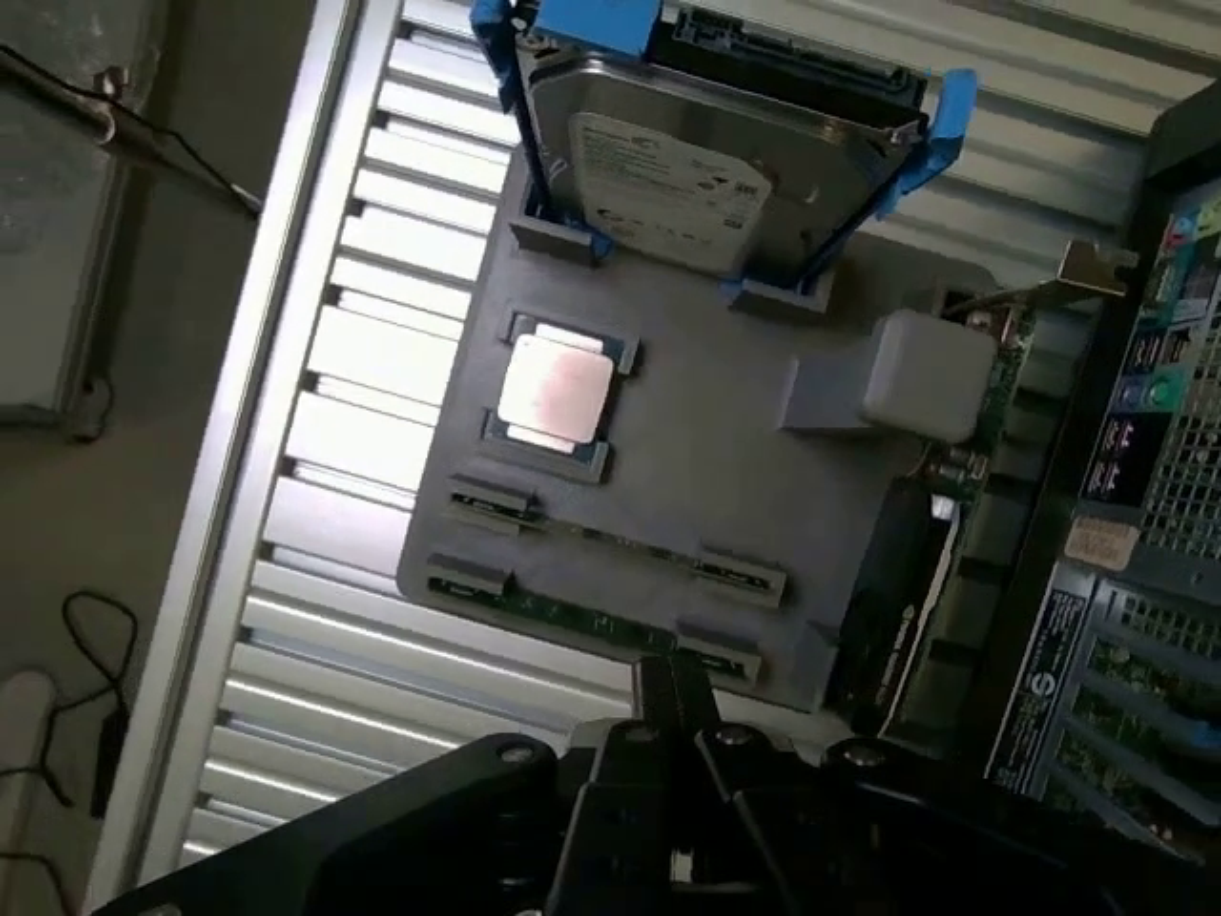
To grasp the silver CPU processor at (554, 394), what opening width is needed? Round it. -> ~4 centimetres
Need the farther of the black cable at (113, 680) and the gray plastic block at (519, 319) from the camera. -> The black cable
